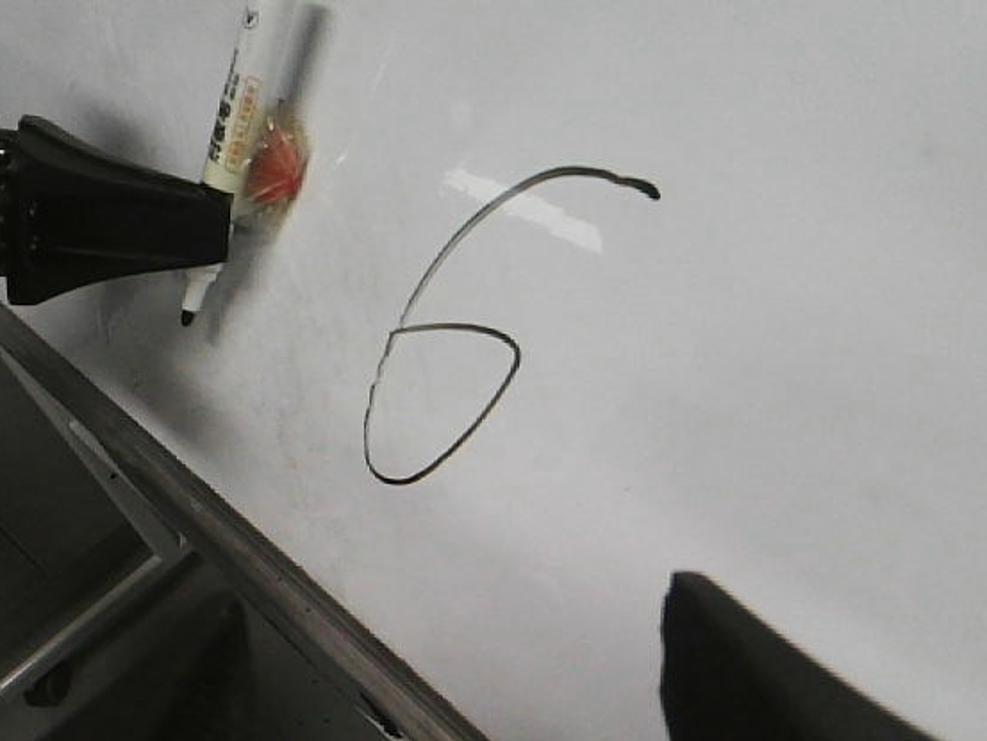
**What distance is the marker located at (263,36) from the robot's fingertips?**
~26.6 centimetres

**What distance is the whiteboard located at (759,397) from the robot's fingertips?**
~13.4 centimetres

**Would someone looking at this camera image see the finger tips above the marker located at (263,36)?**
no

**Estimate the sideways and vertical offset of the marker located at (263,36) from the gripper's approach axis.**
6.6 centimetres left, then 8.5 centimetres up

